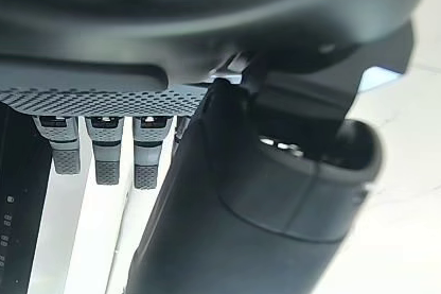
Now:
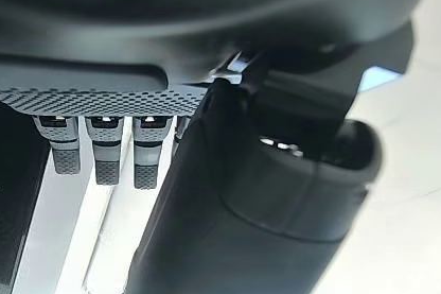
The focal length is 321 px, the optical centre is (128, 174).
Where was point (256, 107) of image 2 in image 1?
on the gripper
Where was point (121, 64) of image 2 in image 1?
on the gripper
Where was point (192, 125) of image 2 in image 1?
on the gripper
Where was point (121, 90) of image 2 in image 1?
on the gripper
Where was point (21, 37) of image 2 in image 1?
on the gripper
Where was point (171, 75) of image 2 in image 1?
on the gripper
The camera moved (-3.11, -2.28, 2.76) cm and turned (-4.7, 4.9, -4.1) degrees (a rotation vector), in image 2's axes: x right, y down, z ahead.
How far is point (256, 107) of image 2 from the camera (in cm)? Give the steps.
Same point in image 1: it moves with the camera, so can't triangulate
Depth ≈ 5.1 cm
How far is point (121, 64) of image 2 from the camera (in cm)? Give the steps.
Same point in image 1: it moves with the camera, so can't triangulate
Depth ≈ 5.9 cm
